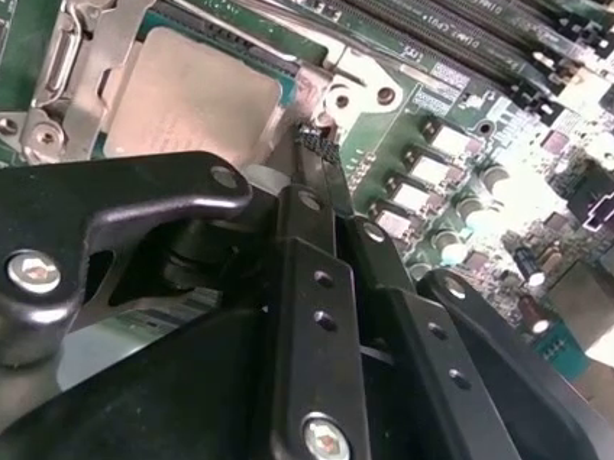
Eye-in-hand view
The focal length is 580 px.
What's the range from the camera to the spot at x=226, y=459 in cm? 7 cm
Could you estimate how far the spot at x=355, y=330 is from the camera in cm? 9 cm
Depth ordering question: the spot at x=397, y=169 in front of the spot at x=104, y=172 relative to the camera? No
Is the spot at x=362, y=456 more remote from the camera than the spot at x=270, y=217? No
